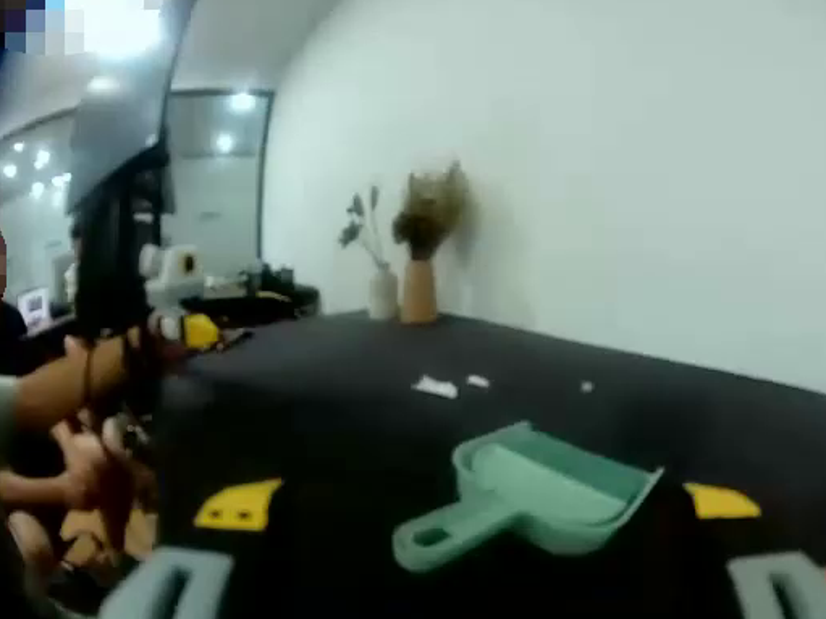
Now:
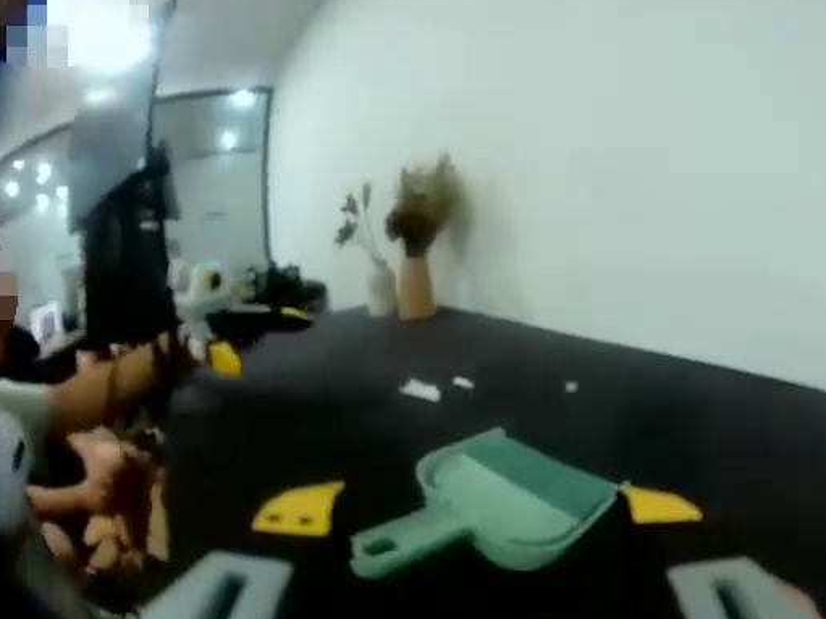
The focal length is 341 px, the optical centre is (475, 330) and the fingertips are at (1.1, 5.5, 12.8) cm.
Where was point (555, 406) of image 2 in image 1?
[572, 404]
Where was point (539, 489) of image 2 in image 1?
[581, 476]
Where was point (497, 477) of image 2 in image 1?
[536, 466]
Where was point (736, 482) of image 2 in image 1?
[754, 471]
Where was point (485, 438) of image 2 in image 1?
[513, 431]
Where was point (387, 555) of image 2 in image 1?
[440, 544]
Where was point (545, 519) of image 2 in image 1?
[594, 503]
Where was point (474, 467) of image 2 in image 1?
[510, 457]
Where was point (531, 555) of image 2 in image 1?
[584, 537]
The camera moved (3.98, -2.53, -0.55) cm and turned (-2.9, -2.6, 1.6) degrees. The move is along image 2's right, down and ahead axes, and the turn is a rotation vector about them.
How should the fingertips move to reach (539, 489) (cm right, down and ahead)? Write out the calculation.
Match in image 1: (581, 476)
Lens distortion: large, but it has little effect on this depth
Without the rotation = (581, 476) rotated by (2.9, 2.6, -1.6) degrees = (600, 455)
Disparity in x = 600 - 539 = 61 px
Pixels from centre = 600 - 475 = 125 px
Depth = (focal length * move right - pixels from centre * move ahead) / disparity = (341 * 3.98 - 125 * (-0.55)) / 61 = (1357.18 - (-68.75)) / 61 = 1425.93 / 61 = 23.4 cm
Right of the camera ≈ 4.9 cm
Down from the camera ≈ 12.0 cm
Offset = (right, down, depth) - fingertips = (4.9, 12.0, 23.4) - (1.1, 5.5, 12.8) = (3.8, 6.5, 10.6) cm
Between the fingers? no
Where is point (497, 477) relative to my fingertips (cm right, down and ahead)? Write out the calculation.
Match in image 1: (536, 466)
Lens distortion: small
Without the rotation = (536, 466) rotated by (2.9, 2.6, -1.6) degrees = (554, 446)
Disparity in x = 554 - 497 = 57 px
Pixels from centre = 554 - 475 = 79 px
Depth = (focal length * move right - pixels from centre * move ahead) / disparity = (341 * 3.98 - 79 * (-0.55)) / 57 = (1357.18 - (-43.45)) / 57 = 1400.63 / 57 = 24.6 cm
Right of the camera ≈ 1.7 cm
Down from the camera ≈ 11.4 cm
Offset = (right, down, depth) - fingertips = (1.7, 11.4, 24.6) - (1.1, 5.5, 12.8) = (0.6, 5.9, 11.8) cm
Between the fingers? no
